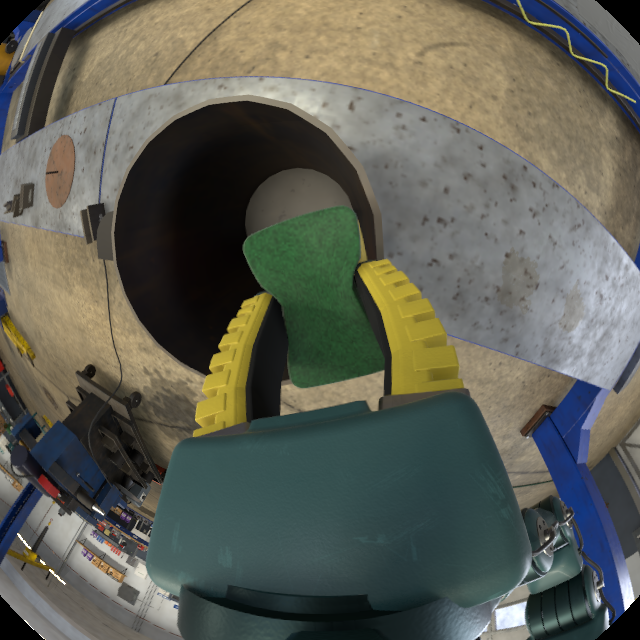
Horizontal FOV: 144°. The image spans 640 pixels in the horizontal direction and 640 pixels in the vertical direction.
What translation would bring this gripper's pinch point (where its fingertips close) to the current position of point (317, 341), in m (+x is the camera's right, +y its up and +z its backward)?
(-0.002, -0.022, -0.001)

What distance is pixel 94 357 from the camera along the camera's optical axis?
1.380 m

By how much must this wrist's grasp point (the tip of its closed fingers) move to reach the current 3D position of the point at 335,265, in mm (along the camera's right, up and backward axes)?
(7, 18, 13)

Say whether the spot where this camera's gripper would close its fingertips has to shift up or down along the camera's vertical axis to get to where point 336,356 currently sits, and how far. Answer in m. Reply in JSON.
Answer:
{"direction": "down", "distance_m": 0.031}

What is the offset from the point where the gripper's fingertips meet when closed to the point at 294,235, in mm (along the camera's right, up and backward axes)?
(-14, 34, 15)

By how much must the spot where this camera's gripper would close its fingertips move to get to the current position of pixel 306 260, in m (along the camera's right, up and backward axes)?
(-0.008, 0.021, 0.011)

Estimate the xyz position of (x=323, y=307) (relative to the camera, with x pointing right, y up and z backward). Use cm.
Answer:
(0.2, 0.7, -13.6)

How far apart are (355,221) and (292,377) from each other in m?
0.094

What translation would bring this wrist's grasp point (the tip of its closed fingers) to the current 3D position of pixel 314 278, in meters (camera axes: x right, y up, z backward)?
(-0.003, 0.012, 0.009)

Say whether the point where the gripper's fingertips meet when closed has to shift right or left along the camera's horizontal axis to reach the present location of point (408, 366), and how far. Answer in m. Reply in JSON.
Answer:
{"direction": "right", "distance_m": 0.025}

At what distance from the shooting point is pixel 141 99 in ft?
1.331

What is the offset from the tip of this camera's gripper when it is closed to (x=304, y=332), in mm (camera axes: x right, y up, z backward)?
(-9, -17, 1)

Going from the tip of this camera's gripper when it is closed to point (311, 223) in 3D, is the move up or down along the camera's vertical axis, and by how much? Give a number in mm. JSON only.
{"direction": "up", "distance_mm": 39}

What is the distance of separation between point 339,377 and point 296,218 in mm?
93

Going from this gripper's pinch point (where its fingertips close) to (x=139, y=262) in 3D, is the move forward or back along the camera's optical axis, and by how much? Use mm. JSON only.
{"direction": "forward", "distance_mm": 128}

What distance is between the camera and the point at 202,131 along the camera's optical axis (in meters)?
0.203

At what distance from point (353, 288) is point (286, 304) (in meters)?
0.036

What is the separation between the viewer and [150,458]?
1.577 m

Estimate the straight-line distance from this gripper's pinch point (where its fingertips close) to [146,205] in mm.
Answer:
277

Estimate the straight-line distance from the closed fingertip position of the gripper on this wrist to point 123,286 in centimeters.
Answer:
26.4
